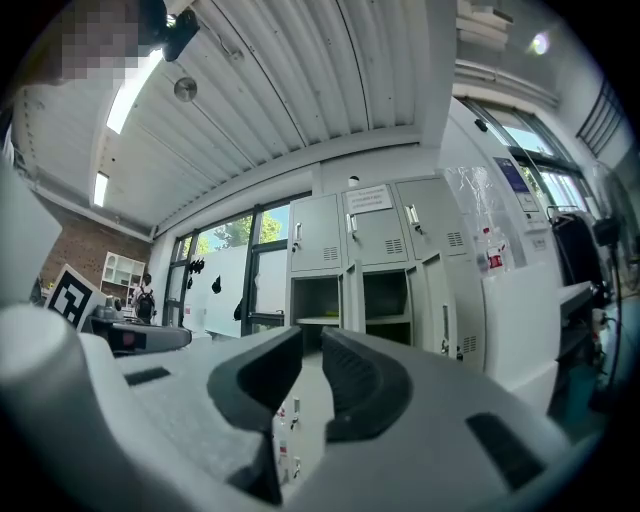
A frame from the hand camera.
| measured distance point x=276, y=222 to the lockers at x=385, y=269 | 5.3 ft. |
| viewer distance to the lockers at x=385, y=269 | 2.0 ft. |
| extra depth of point x=249, y=184 over point x=299, y=140 | 1.1 ft. |
| viewer distance to point x=253, y=171 | 5.7 ft. |
| camera-to-point x=289, y=179 distance | 5.4 ft. |
| camera range to point x=276, y=222 | 6.3 ft. |
